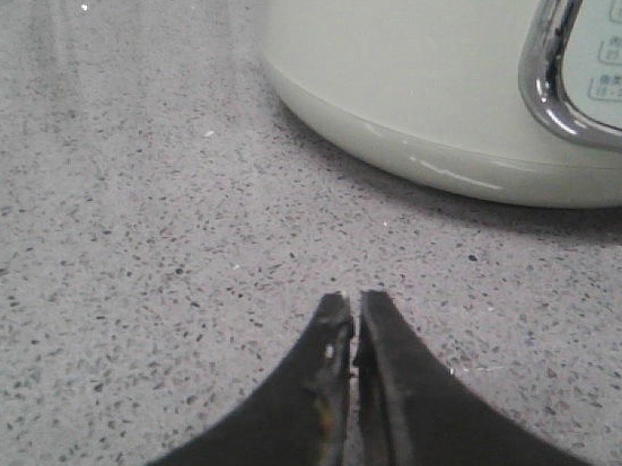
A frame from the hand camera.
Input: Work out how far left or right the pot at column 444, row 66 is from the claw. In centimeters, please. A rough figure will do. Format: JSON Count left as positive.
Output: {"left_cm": -3}
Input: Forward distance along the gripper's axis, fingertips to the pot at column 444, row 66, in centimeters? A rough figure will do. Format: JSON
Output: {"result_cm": 9}
